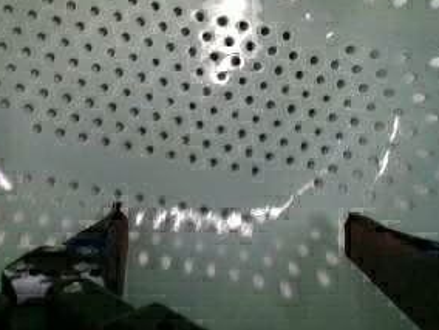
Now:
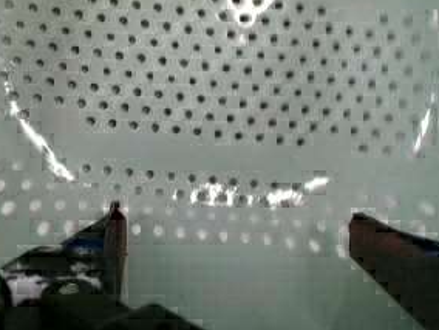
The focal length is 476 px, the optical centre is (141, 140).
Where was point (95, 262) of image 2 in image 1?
on the gripper
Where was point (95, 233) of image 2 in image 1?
on the gripper
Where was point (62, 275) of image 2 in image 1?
on the gripper
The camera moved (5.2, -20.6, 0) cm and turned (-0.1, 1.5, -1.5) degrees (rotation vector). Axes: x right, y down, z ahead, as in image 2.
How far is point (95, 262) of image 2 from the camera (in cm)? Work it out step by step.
In image 1: it moves with the camera, so can't triangulate
Depth ≈ 11.7 cm
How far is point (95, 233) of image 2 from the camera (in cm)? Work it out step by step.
In image 1: it moves with the camera, so can't triangulate
Depth ≈ 14.0 cm
